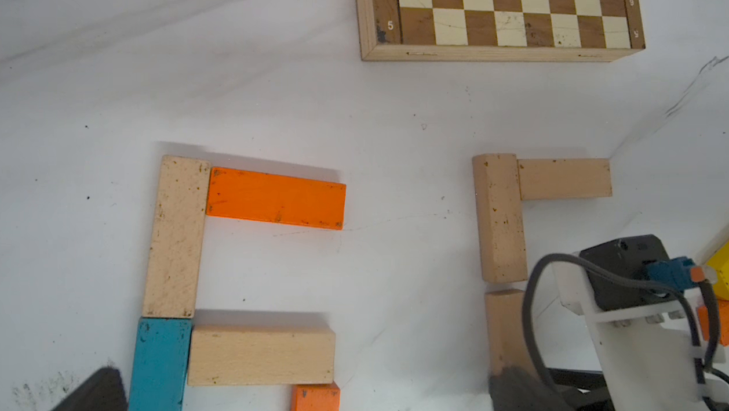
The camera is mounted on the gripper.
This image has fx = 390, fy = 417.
Estimate the gripper-frame move that brings the fingertips to the teal bar located at (x=156, y=404). Left 9 centimeters / down 12 centimeters / forward 8 centimeters.
What's the fingertip-to-target distance if the target is the orange top bar located at (x=274, y=198)? 16 centimeters.
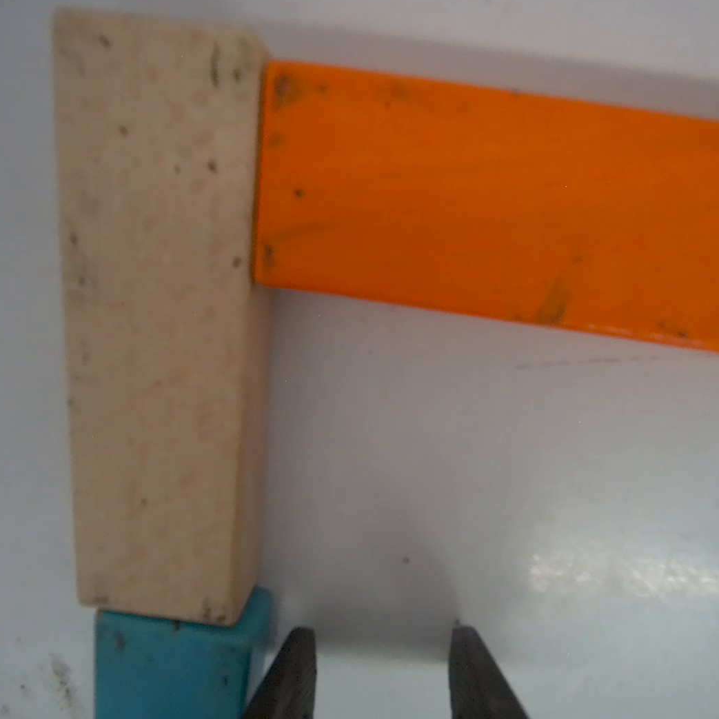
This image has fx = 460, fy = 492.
Estimate the gripper-frame move that brings the fingertips to the pale bar located at (x=158, y=314). Left 3 centimeters / up 7 centimeters / forward 1 centimeter.
What's the fingertip-to-target distance if the target is the orange bar located at (x=573, y=214)? 8 centimeters.
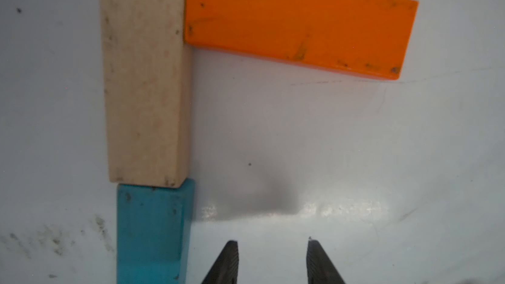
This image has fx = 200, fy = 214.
Estimate the gripper-frame move that brings the fingertips to the orange block located at (x=300, y=21). Right 1 centimeter / up 9 centimeters / forward 3 centimeters.
What's the fingertip-to-target distance if the target is the pale wood block located at (x=146, y=71)? 9 centimeters.
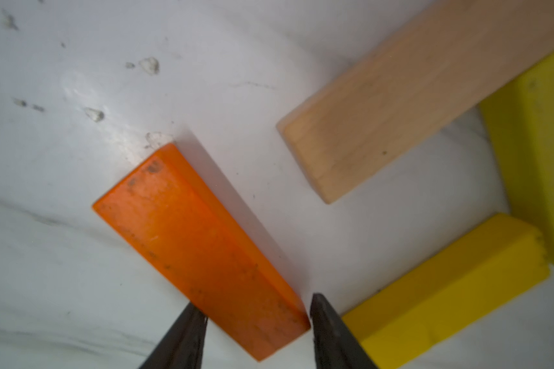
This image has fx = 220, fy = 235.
Estimate the gripper-frame move that brings the fingertips to the pale bar located at (x=390, y=100). Right 4 centimeters / up 8 centimeters / forward 1 centimeter.
What's the fingertip-to-target distance if the target is the orange block located at (x=199, y=247)? 4 centimeters.
